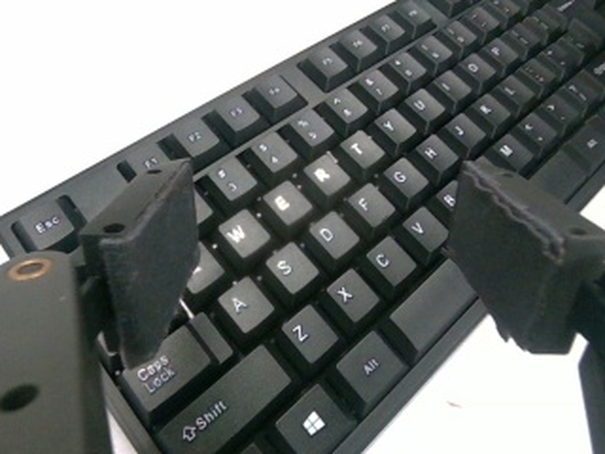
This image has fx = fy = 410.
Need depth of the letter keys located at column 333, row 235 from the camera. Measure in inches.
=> 5.5 in
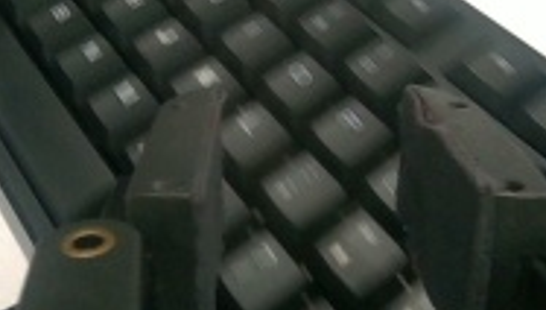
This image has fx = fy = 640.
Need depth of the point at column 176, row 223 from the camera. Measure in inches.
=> 2.9 in
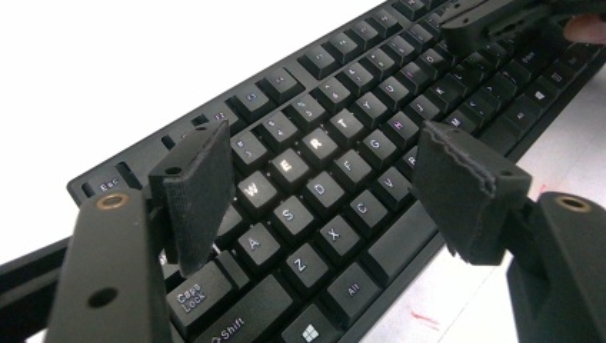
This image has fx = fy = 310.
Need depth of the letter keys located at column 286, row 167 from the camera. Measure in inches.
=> 5.6 in
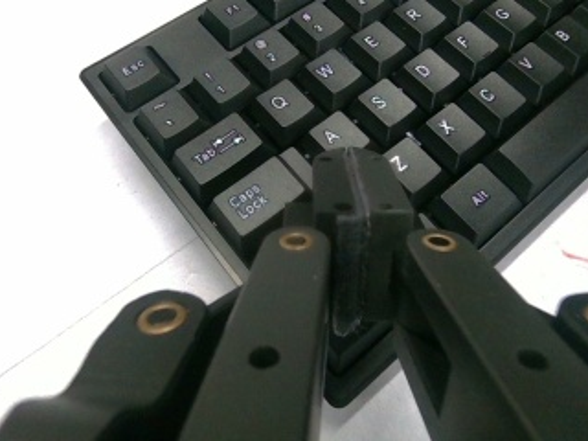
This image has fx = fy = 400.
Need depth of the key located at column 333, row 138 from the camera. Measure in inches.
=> 4.4 in
